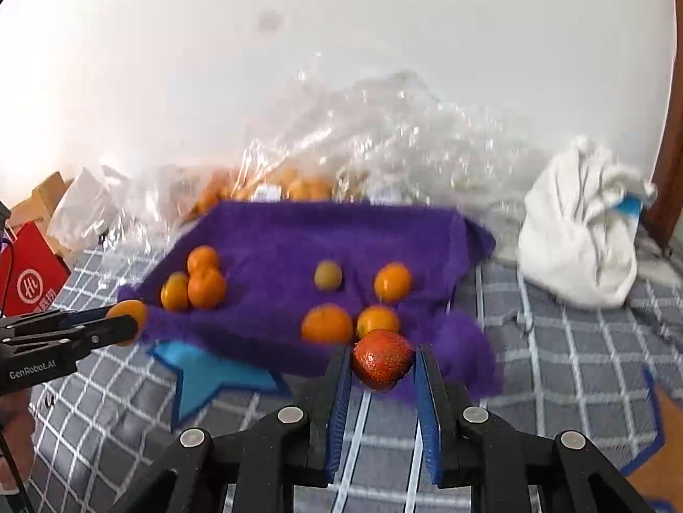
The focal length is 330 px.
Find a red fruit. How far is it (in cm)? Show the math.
Location: (383, 355)
Edges: (360, 379), (403, 336)
Apparent size = √((403 − 360)² + (379 − 336)²) = 61 px
Real size ≈ 2.2 cm
Distance from the camera = focal length × real size / apparent size = 330 × 2.2 / 61 = 11.9 cm
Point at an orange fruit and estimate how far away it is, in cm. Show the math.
Location: (328, 325)
Edges: (301, 324), (352, 324)
Apparent size = 352 − 301 = 51 px
Real size ≈ 4.1 cm
Distance from the camera = focal length × real size / apparent size = 330 × 4.1 / 51 = 26.5 cm
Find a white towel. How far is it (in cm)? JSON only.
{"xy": [576, 248], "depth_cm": 24.8}
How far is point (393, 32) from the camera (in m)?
0.355
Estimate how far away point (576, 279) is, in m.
0.250
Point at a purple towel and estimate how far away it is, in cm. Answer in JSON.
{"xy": [270, 246], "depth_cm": 37.7}
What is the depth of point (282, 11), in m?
0.342
